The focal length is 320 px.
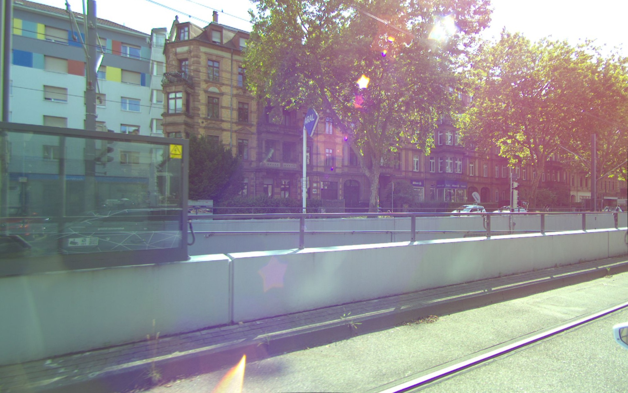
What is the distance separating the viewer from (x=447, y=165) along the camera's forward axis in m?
46.4

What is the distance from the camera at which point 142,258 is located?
395 inches

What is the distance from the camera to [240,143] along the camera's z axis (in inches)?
1263

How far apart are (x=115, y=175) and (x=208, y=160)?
2222 centimetres

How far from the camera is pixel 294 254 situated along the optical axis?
1266cm

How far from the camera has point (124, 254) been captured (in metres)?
9.84

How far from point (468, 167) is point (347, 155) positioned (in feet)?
77.8

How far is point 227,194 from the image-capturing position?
1000 inches

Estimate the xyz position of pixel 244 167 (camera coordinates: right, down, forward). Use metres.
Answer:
(-7.12, -2.97, 31.90)

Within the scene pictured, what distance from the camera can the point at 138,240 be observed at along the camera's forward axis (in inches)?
396

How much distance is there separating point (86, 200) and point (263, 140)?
29.8 meters

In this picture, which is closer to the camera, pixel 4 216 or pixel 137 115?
pixel 4 216

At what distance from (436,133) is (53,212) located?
4845cm

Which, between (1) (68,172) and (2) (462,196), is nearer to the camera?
(1) (68,172)

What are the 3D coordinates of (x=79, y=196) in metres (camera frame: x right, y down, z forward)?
(-2.03, -0.02, 2.75)

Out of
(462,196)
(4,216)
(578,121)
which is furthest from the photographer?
(462,196)

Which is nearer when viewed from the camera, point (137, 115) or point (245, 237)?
point (245, 237)

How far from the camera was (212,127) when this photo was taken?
30365 mm

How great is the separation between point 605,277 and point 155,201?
8300 millimetres

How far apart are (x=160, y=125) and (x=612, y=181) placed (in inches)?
3912

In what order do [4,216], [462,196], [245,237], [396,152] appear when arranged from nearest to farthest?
1. [4,216]
2. [245,237]
3. [396,152]
4. [462,196]

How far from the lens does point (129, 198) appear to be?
3.07 metres

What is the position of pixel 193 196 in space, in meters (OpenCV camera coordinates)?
(-9.04, -0.21, 23.65)
